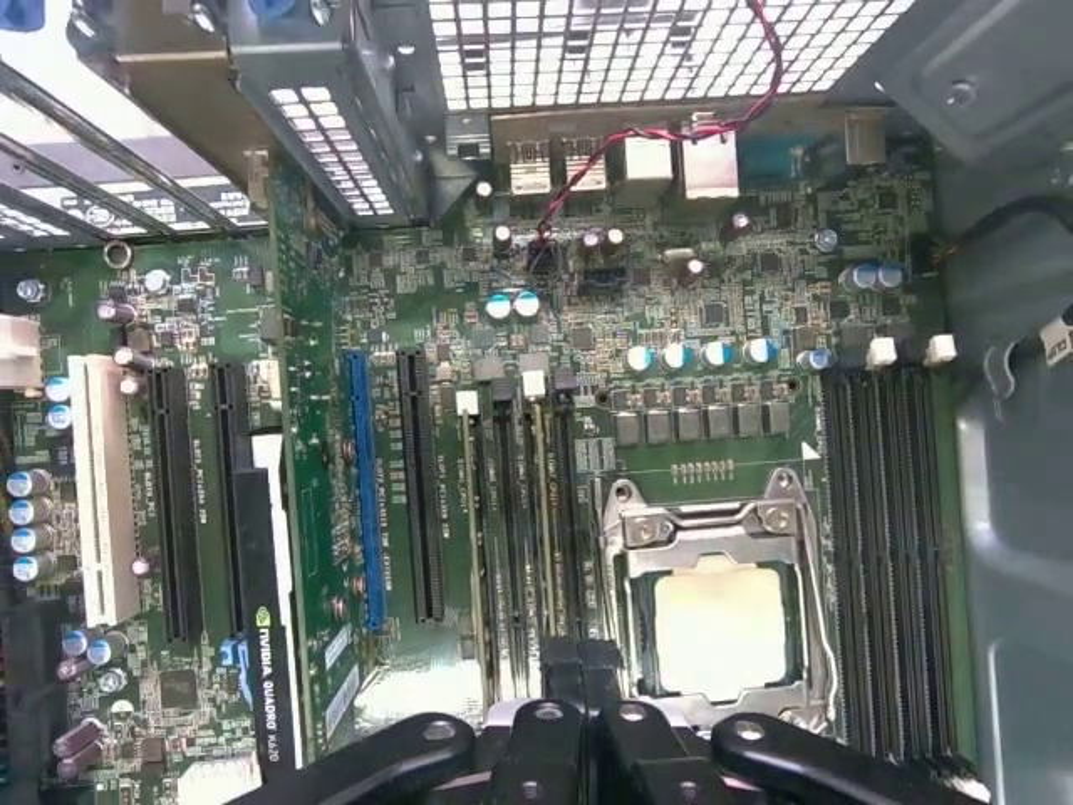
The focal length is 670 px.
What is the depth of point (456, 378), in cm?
22.6
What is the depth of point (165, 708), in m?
0.22
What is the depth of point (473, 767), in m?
0.10
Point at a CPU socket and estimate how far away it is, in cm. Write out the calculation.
Position in the image: (721, 623)
Opposite edges: (611, 613), (820, 598)
Span in pixels = sqrt((820 - 611)**2 + (613 - 598)**2) = 210 px
True span ~ 7.3 cm
Distance from the camera = focal length * true span / span in pixels = 670 * 7.3 / 210 = 23.3 cm
